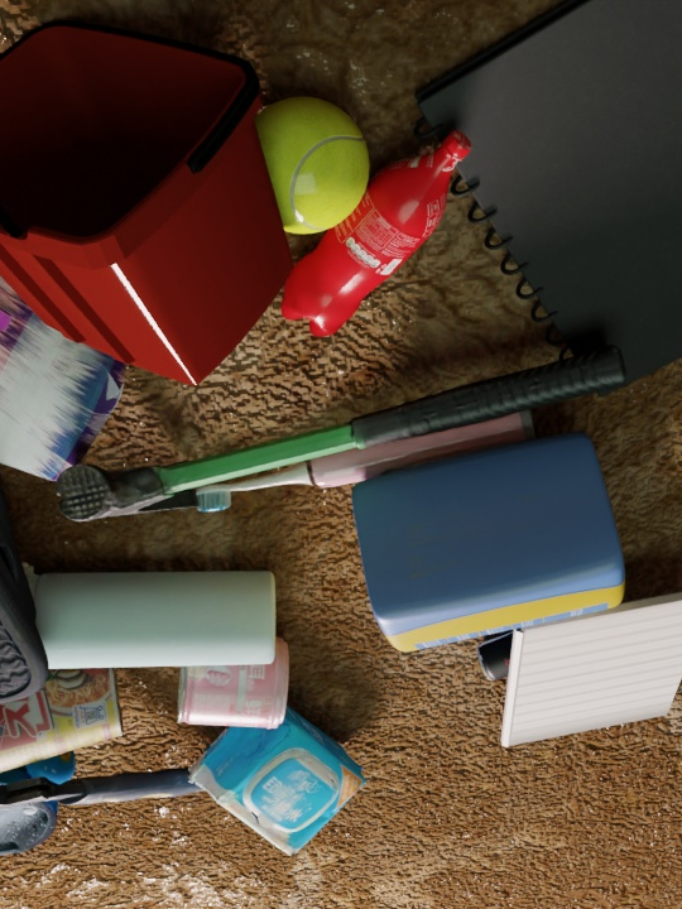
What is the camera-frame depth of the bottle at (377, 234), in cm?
60.5
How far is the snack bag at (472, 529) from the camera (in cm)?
77.5
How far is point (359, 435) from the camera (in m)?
0.657
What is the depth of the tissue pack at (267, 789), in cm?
92.6
